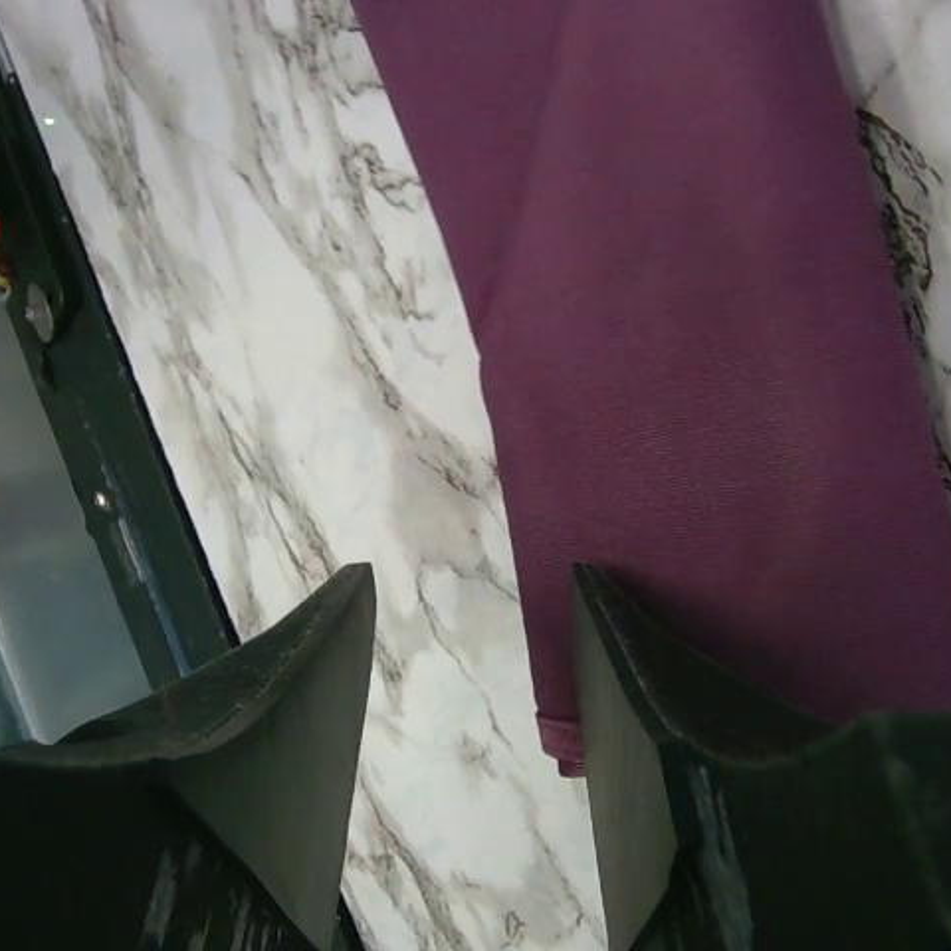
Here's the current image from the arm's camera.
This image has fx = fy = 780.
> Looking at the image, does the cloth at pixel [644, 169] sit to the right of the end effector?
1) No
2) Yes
2
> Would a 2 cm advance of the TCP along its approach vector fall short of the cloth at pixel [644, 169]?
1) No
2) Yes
2
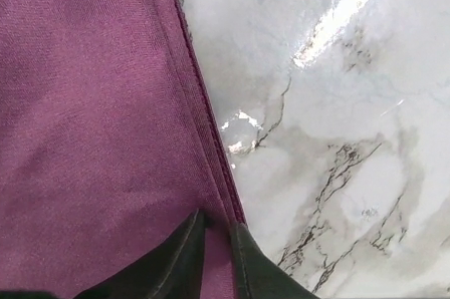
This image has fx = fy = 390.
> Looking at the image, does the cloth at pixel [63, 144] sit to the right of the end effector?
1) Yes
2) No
2
